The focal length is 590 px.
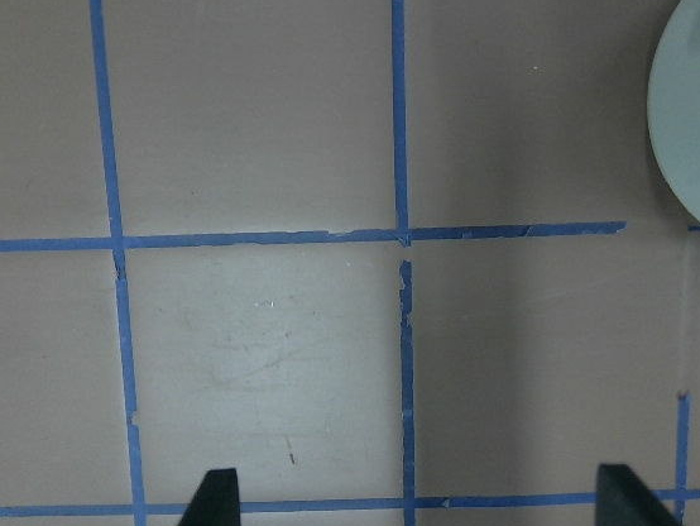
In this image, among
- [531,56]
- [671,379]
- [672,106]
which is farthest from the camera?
[671,379]

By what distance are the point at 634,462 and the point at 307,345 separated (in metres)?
0.305

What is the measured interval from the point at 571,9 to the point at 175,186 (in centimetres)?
34.8

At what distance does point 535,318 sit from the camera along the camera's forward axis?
49.2cm

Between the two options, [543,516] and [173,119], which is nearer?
[173,119]

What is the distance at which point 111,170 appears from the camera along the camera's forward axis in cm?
48.7

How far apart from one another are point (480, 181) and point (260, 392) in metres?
0.258

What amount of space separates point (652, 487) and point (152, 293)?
0.468m

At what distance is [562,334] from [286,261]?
0.242 m

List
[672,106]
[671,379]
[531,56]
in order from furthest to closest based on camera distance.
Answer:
[671,379] → [531,56] → [672,106]

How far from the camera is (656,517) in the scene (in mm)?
115

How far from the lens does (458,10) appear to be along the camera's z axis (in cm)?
46.2

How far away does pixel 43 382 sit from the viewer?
51.1 centimetres

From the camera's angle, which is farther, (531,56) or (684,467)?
(684,467)

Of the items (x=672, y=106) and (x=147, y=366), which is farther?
(x=147, y=366)

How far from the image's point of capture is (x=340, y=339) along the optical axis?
498 mm

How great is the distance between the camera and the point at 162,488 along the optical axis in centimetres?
52.1

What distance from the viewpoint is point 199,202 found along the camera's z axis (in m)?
0.488

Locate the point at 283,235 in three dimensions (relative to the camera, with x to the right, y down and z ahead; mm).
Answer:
(-55, -23, 489)

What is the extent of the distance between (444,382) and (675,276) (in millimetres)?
214

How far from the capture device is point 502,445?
19.95 inches

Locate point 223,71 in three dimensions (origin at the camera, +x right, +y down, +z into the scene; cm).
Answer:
(-10.1, -15.3, 47.4)

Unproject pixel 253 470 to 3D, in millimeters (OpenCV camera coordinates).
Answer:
(-85, 183, 516)
